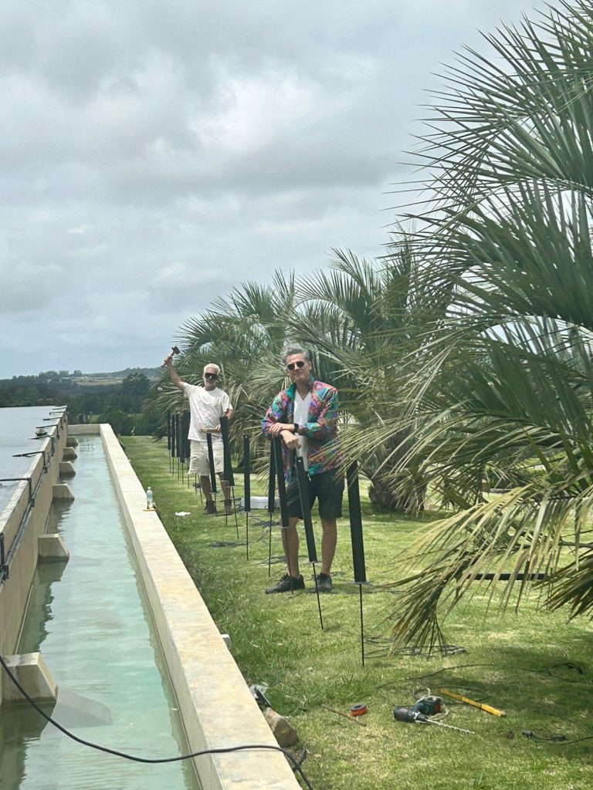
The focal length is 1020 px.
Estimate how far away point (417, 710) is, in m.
4.422
